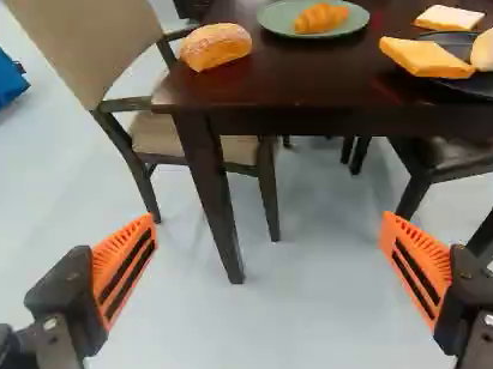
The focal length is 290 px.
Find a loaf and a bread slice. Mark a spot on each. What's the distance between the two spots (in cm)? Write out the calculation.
Loaf: pixel (215, 44), depth ≈ 49.6 cm
Bread slice: pixel (422, 58), depth ≈ 44.1 cm
Gap across the image ≈ 33.3 cm
Depth gap = 49.6 - 44.1 = 5.5 cm
Straight-line distance = √(gap across the image² + depth gap²) = √(33.3² + 5.5²) = 33.8 cm
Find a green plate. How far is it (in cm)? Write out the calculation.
Position in the image: (276, 16)
Edges: (258, 17), (368, 17)
Size in pixels = 368 - 258 = 110 px
Real size ≈ 24.7 cm
Depth = focal length × real size / size in pixels = 290 × 24.7 / 110 = 65.1 cm
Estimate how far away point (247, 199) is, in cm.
120.5
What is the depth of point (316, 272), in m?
0.98
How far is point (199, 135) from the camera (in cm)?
48.1
